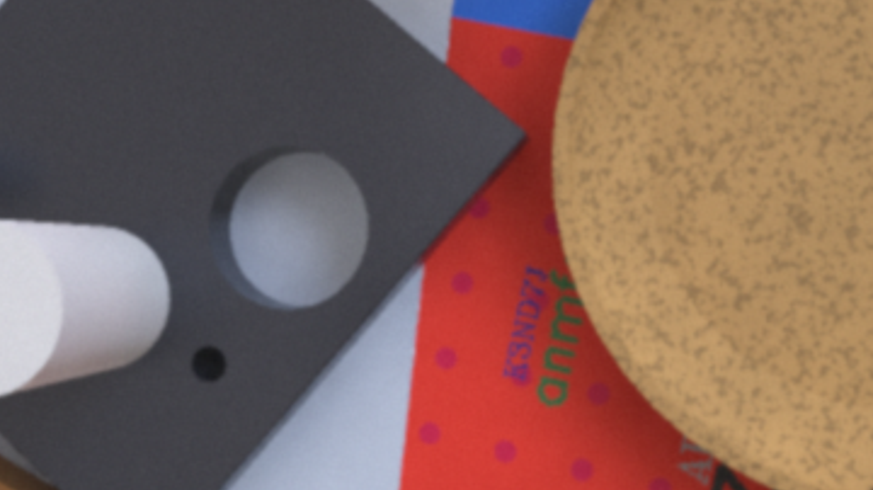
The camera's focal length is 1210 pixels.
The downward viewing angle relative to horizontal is 84 degrees.
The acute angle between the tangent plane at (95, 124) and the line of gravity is 90 degrees.
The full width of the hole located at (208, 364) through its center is 9 mm.
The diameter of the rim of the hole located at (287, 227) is 39 mm.
